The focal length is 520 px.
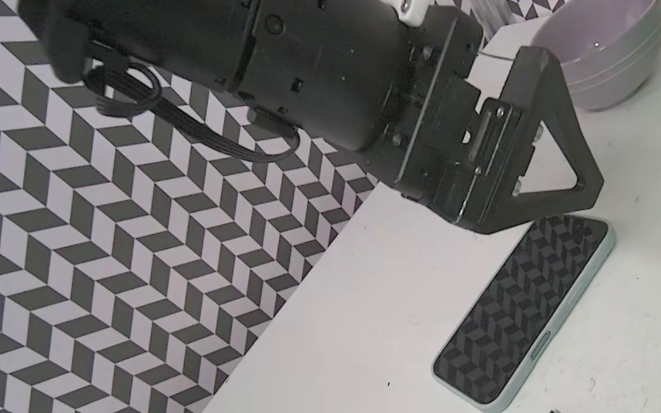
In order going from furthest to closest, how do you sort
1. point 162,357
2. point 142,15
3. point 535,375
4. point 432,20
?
1. point 162,357
2. point 535,375
3. point 432,20
4. point 142,15

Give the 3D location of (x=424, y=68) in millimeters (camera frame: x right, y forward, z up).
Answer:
(39, 209, 49)

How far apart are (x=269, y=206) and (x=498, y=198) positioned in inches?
16.97

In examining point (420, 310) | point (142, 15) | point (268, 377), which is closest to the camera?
point (142, 15)

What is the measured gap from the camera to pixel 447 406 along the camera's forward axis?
32.5 cm

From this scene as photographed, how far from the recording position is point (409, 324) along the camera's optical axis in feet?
1.337

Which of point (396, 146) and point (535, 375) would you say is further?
point (535, 375)

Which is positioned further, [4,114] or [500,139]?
[4,114]

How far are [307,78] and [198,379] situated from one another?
0.462m

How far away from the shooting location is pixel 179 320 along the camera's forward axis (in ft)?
1.900

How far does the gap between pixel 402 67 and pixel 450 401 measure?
209 mm

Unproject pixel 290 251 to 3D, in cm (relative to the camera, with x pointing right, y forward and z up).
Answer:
(-4.1, 62.7, -5.2)

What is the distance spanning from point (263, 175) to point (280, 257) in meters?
0.088

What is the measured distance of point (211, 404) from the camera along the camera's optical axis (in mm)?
538

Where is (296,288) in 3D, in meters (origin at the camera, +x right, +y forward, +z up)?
(-0.033, 0.574, -0.085)

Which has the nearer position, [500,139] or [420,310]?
[500,139]

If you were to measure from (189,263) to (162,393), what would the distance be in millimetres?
133

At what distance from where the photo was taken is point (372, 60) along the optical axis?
0.214 metres

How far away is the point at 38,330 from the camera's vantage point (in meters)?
0.527

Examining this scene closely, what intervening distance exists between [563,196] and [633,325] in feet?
0.337

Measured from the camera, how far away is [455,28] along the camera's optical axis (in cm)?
20.0

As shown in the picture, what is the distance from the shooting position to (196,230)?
0.582 meters

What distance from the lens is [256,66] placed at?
20.5 centimetres
